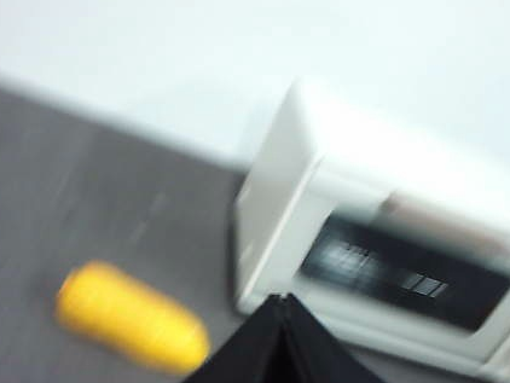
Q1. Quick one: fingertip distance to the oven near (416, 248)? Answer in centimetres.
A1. Distance is 43.4 centimetres.

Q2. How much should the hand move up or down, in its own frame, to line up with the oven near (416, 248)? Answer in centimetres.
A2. The TCP, moving up or down in gripper coordinates to center on the oven near (416, 248), needs to go 16.0 centimetres down.

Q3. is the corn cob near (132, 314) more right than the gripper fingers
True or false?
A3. false

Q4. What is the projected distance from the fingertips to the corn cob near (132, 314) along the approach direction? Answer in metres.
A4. 0.291 metres in the pointing direction.

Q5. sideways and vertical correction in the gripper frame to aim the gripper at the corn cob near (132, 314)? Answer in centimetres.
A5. The gripper should go 12.5 centimetres left and 17.8 centimetres down.

